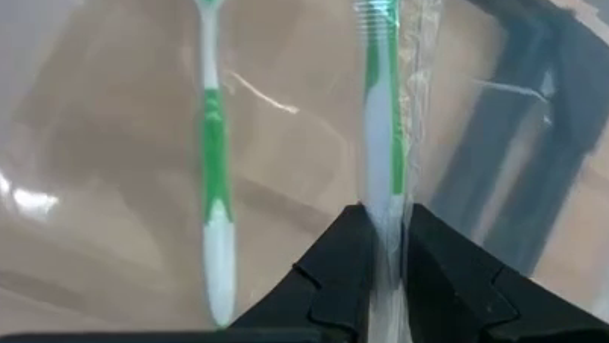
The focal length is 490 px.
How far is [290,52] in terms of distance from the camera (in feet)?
0.782

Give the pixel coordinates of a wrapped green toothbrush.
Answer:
(377, 44)

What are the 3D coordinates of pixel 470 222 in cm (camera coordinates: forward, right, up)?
(29.0, 9.9, -3.0)

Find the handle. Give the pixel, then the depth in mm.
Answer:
[382, 214], 102 mm

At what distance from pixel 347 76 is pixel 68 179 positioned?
136 millimetres

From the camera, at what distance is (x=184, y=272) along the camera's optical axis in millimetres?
241

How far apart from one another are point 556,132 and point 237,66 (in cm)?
19.8

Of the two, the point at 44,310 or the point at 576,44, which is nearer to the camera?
the point at 44,310

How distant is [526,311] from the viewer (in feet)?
0.201

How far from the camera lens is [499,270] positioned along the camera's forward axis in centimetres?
7.3

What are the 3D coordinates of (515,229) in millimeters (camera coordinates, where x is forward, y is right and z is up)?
(301, 133, -37)

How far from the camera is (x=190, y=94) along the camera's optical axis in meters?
0.227

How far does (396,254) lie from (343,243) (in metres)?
0.020

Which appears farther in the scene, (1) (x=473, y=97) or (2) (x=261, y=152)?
(1) (x=473, y=97)

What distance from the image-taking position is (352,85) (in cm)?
25.2

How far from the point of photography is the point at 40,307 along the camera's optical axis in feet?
0.735

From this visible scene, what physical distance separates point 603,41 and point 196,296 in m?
0.274

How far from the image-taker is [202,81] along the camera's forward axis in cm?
22.7

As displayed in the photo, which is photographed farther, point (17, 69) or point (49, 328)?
point (49, 328)
